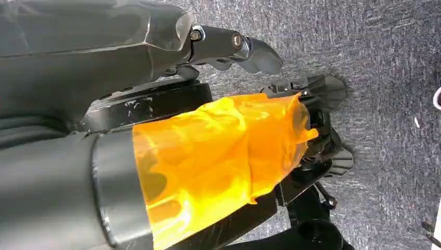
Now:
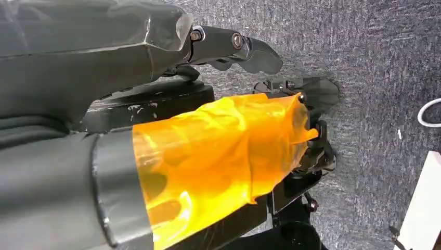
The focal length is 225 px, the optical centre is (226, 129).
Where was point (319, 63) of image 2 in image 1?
[322, 61]
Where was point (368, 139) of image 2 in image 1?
[383, 131]
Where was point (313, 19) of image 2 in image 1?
[310, 19]
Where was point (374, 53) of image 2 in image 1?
[376, 44]
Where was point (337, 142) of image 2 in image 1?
[351, 138]
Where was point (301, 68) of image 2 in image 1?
[304, 68]
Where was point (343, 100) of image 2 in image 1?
[351, 95]
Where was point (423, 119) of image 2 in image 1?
[439, 103]
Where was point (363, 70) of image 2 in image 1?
[367, 61]
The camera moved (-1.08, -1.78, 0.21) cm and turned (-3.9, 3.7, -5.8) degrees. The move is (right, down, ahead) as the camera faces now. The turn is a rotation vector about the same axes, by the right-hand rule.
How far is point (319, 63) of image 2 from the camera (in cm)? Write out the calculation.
Match in image 1: (322, 61)
Lens distortion: small
Without the rotation = (322, 61) rotated by (3.9, -3.7, 5.8) degrees = (314, 55)
Shift in y = 55 - 63 = -8 px, too small to triangulate
Depth: about 50.7 cm
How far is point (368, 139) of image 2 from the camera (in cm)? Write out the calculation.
Match in image 1: (383, 131)
Lens distortion: small
Without the rotation = (383, 131) rotated by (3.9, -3.7, 5.8) degrees = (362, 130)
Shift in y = 130 - 139 = -9 px, too small to triangulate
Depth: about 50.4 cm
